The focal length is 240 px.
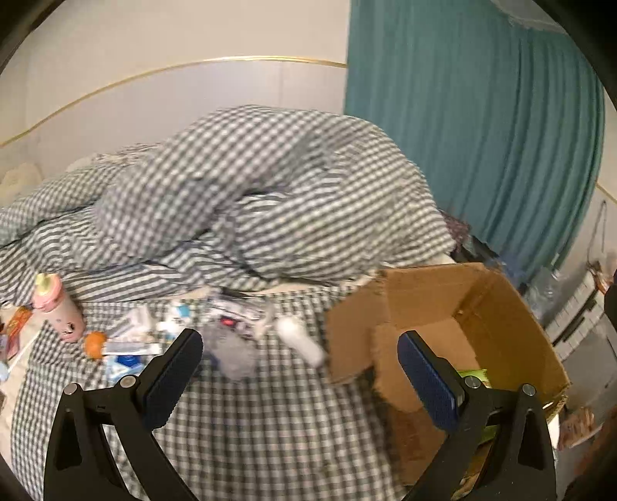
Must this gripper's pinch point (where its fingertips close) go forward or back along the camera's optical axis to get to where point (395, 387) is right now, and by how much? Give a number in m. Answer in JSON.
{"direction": "forward", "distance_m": 0.061}

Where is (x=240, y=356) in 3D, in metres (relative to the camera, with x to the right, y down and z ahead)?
(-0.086, 0.134, 0.319)

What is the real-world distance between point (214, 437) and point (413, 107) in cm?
171.6

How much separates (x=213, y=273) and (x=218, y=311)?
0.298ft

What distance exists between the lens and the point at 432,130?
1247 mm

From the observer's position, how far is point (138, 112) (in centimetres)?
82.4

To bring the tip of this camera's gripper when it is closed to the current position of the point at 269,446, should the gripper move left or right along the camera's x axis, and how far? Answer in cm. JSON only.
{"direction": "left", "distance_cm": 4.0}

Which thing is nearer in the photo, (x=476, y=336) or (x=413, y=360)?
(x=413, y=360)

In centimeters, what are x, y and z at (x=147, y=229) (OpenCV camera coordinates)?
(-26.8, -6.0, 35.5)

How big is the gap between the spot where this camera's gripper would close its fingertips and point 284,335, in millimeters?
254

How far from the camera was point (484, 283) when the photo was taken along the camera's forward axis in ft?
1.112

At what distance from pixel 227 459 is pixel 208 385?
0.406 ft

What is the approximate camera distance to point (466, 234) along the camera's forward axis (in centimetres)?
164.4

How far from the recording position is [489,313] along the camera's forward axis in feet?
1.064

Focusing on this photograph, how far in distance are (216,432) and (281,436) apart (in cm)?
9.2

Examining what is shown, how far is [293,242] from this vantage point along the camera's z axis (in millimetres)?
409

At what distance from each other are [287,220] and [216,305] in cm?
19.7

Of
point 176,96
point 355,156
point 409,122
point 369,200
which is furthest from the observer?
point 409,122

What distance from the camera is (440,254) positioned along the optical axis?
0.475m

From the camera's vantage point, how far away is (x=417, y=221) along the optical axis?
46.8 centimetres

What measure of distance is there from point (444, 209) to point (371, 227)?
1748mm

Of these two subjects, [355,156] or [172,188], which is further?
[355,156]

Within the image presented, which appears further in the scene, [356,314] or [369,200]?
[369,200]

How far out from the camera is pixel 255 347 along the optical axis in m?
0.379

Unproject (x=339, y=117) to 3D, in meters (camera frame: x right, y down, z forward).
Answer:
(0.088, -0.319, 0.443)

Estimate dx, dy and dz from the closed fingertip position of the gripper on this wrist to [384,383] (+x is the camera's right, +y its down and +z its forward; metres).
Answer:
(0.083, 0.082, 0.071)

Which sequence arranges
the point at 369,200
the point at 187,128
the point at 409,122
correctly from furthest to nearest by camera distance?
the point at 409,122, the point at 369,200, the point at 187,128
